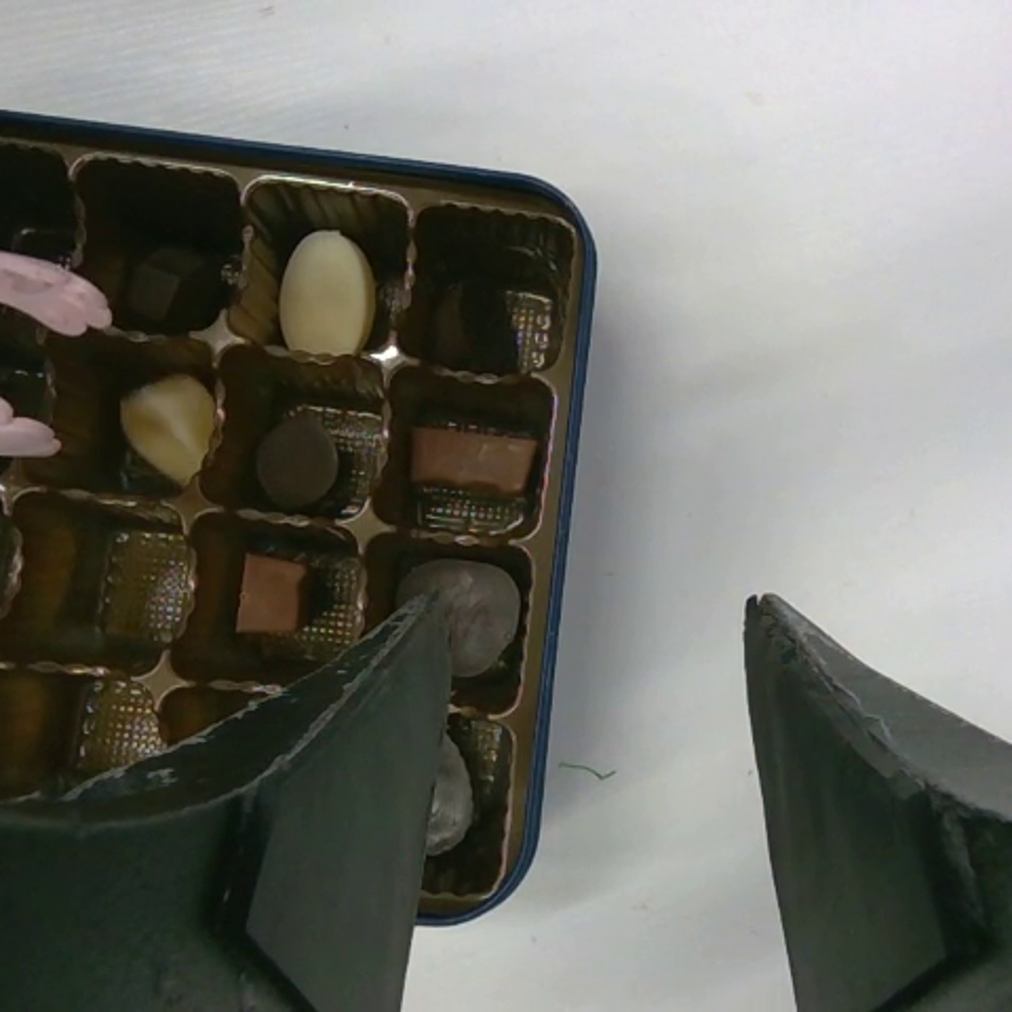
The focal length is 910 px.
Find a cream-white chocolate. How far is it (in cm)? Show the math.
Position in the image: (327, 283)
Edge pixels: (281, 292), (374, 292)
Size in pixels = 374 − 281 = 93 px
True size ≈ 2.5 cm
Distance = focal length × true size ÷ size in pixels = 910 × 2.5 ÷ 93 = 24.5 cm
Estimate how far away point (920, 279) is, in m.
0.296
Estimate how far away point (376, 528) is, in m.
0.222
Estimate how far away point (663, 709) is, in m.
0.273
